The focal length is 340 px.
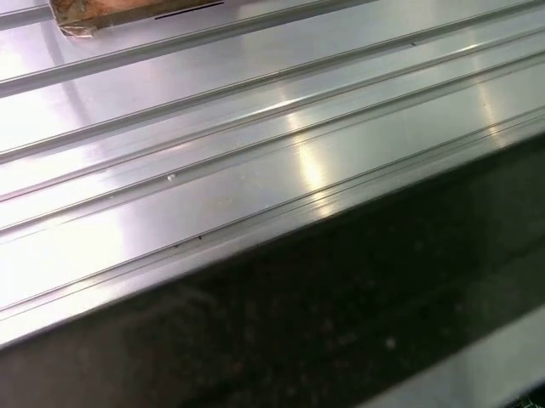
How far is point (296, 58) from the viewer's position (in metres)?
0.218

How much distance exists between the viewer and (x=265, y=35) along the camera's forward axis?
0.216m

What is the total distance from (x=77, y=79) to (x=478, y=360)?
11.12 inches

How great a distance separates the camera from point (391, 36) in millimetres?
232

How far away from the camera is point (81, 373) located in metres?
0.128

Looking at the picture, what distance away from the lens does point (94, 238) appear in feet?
0.609

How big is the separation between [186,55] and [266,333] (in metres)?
0.169

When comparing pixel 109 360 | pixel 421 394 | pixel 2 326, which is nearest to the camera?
pixel 109 360

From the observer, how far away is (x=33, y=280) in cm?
17.7

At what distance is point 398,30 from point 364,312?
19.8 cm

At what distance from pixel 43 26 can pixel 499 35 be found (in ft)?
1.003

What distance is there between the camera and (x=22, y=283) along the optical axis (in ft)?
0.578

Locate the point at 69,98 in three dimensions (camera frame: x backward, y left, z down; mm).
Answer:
(-191, 117, -63)

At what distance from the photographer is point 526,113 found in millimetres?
239

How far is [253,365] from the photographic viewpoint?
129mm

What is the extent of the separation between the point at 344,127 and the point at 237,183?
0.080 m

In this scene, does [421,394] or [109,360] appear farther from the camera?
[421,394]

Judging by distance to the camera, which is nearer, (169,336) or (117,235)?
(169,336)

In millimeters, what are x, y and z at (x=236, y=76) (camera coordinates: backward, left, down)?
(-210, 23, -82)

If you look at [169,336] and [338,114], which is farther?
[338,114]

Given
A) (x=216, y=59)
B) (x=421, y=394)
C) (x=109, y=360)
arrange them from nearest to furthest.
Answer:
(x=109, y=360) < (x=421, y=394) < (x=216, y=59)

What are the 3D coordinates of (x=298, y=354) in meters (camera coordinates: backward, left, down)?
(-0.133, -0.010, 0.058)

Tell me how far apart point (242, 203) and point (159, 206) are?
1.88 inches
